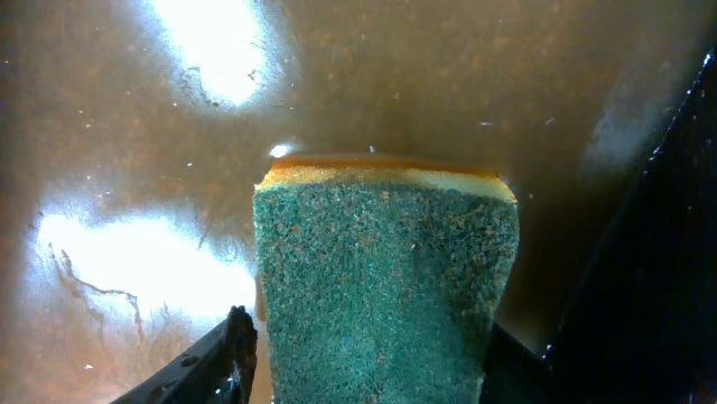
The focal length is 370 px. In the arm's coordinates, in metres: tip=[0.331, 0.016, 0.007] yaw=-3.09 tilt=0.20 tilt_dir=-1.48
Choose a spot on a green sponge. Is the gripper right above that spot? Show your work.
Green sponge: at (385, 285)
Spot straight below the gripper: (354, 331)
Offset right in the picture ~ 0.007 m
Offset up in the picture ~ 0.021 m
Picture right, in the arm's axes = (cos(yaw), sin(yaw)) = (cos(-3.09), sin(-3.09)) = (-0.999, -0.052)
Picture up, in the arm's axes = (-sin(yaw), cos(yaw)) = (0.052, -0.999)
Move = offset right * picture right + offset up * picture up = 0.007 * (-0.999, -0.052) + 0.021 * (0.052, -0.999) = (-0.006, -0.021) m
Target = tip + move = (0.331, 0.016) + (-0.006, -0.021) = (0.325, -0.005) m
Distance to move = sqrt((-0.006)**2 + (-0.021)**2) = 0.022 m
Lined up (within 0.02 m)? 0.022 >= 0.02, so no
